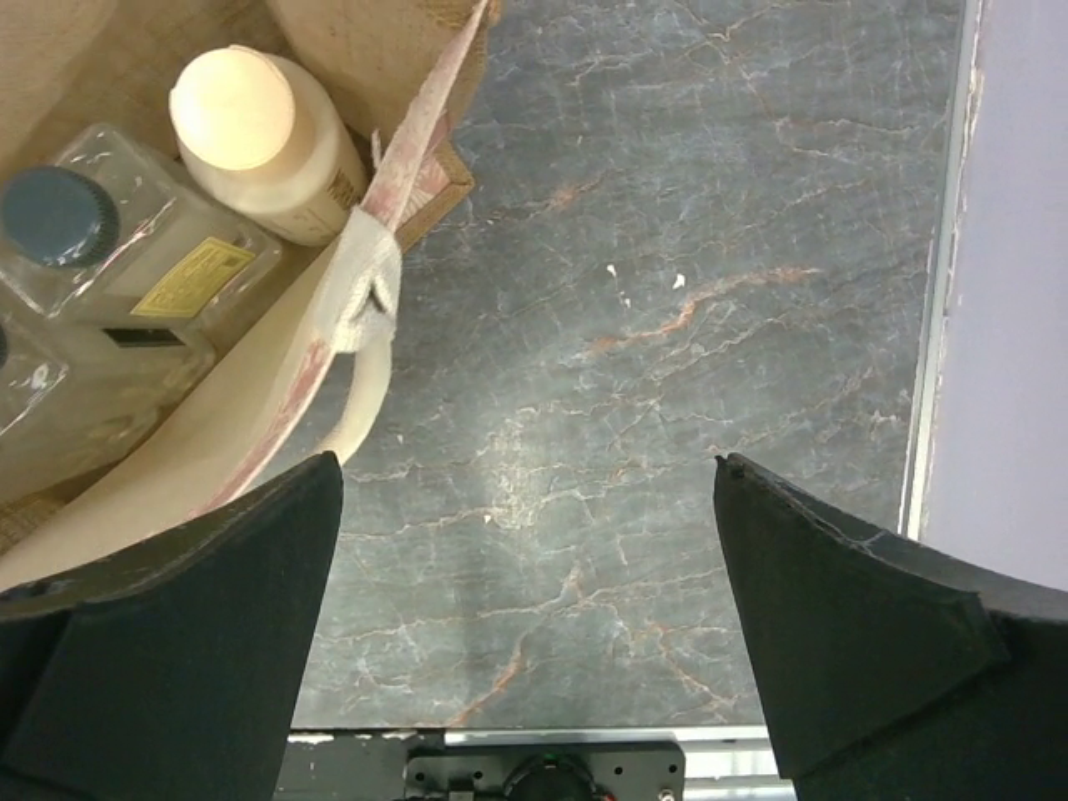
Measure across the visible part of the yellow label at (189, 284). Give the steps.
Physical size ~ 5.3 cm
Opposite edges: (157, 317), (232, 244)
Size in the image = sqrt((232 - 157)**2 + (317 - 244)**2) = 105 px
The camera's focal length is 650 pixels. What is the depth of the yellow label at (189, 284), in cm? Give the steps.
Depth = focal length * physical size / size in the image = 650 * 5.3 / 105 = 32.8 cm
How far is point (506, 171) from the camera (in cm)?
41.9
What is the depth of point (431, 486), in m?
0.435
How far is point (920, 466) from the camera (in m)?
0.478
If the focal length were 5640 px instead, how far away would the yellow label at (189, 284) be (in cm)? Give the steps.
Depth = focal length * physical size / size in the image = 5640 * 5.3 / 105 = 284.7 cm
